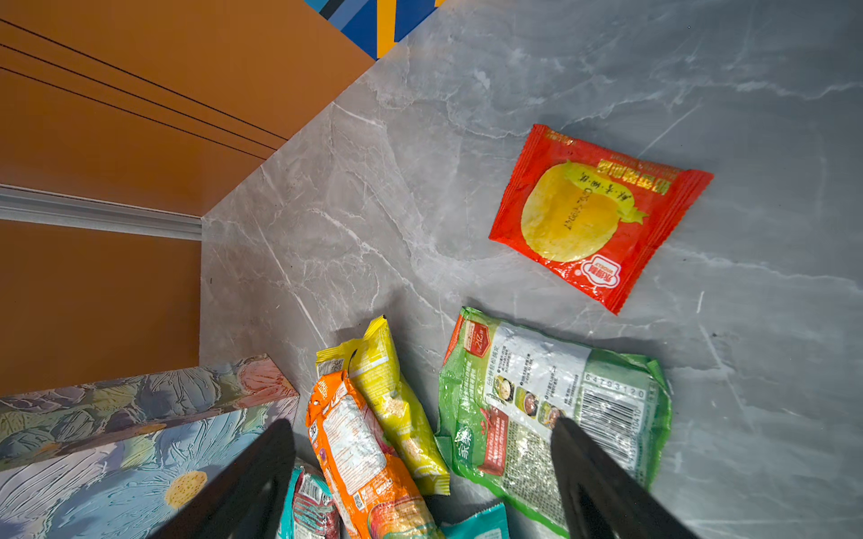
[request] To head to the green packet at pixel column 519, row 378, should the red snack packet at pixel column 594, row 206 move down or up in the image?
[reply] Down
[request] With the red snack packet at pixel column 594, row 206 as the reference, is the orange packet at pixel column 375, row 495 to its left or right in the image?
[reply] Left
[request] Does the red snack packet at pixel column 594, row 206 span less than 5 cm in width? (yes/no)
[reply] No
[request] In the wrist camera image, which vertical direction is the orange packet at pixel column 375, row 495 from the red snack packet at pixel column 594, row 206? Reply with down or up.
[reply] Down
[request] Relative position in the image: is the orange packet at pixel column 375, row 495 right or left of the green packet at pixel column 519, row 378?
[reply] Left
